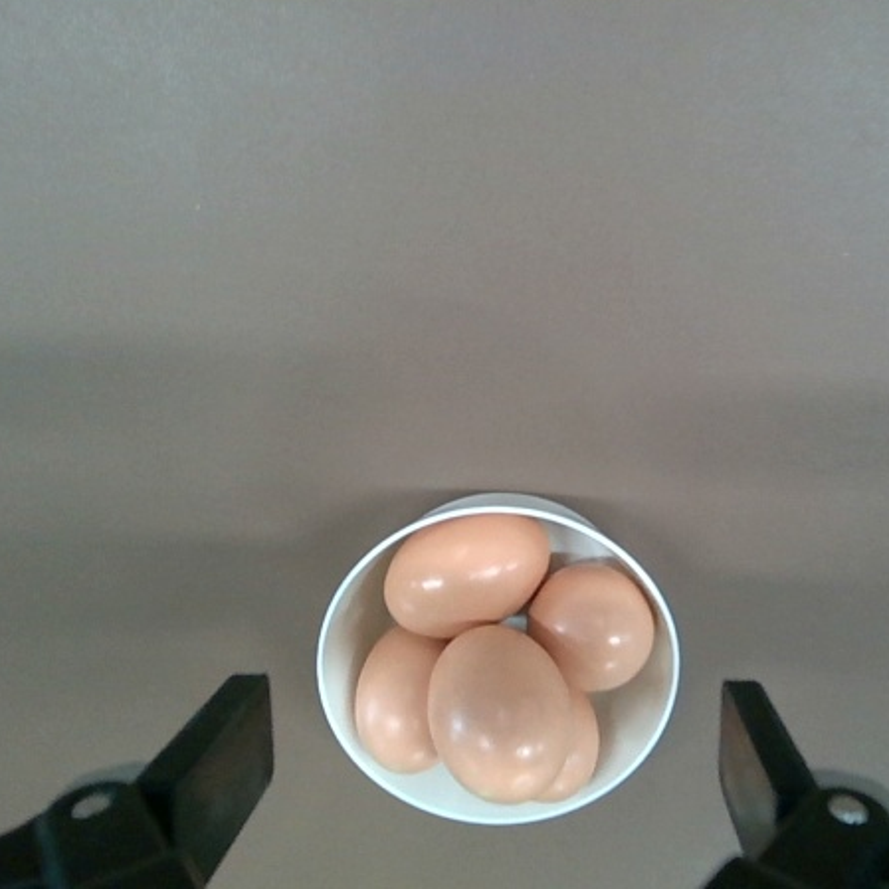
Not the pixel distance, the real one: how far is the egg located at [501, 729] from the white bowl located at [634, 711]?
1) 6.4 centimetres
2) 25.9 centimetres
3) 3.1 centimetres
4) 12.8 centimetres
1)
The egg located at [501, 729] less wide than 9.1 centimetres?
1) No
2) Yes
2)
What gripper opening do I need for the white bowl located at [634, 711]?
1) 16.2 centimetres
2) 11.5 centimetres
2)
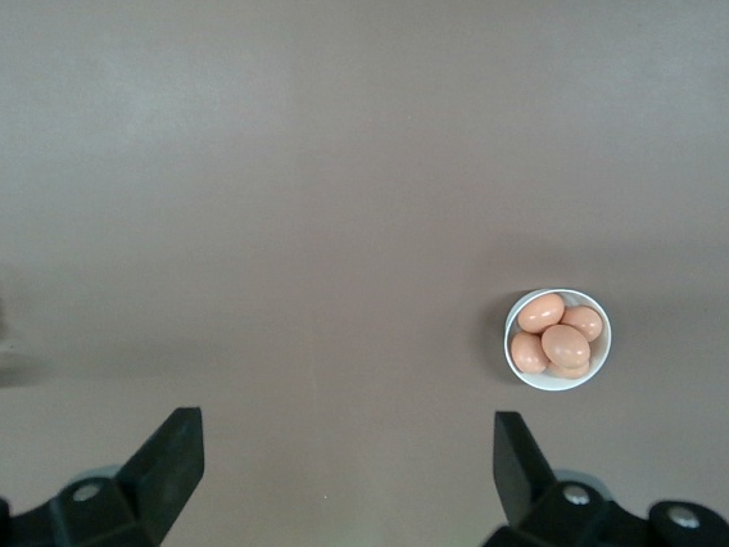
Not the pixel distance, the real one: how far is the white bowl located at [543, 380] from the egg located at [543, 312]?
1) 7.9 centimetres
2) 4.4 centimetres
1)
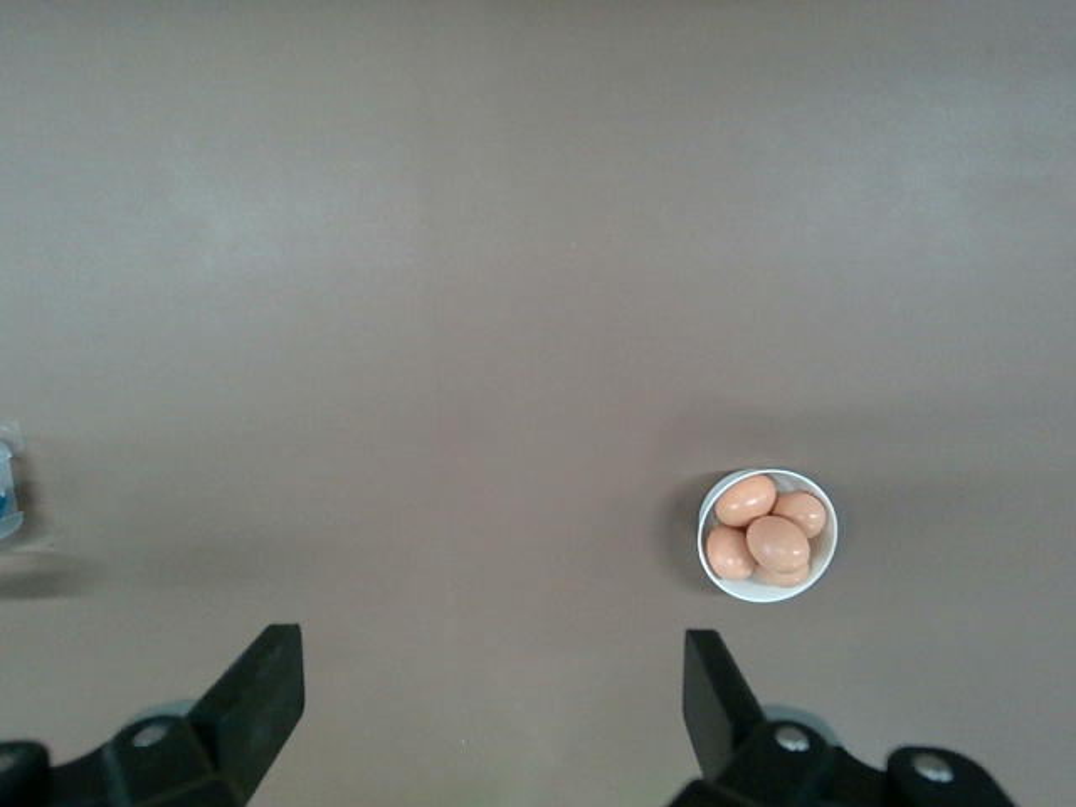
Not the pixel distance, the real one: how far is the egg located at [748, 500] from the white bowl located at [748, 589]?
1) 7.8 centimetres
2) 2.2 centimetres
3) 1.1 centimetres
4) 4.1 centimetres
1)
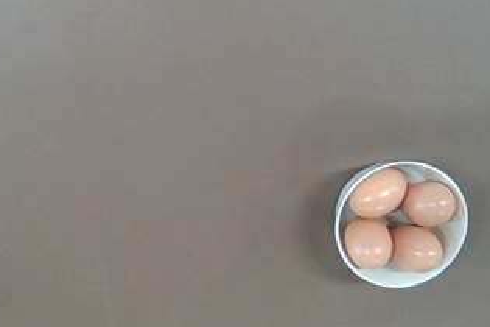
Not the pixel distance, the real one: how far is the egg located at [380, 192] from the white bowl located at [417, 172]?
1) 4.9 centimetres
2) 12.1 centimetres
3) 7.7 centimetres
1)
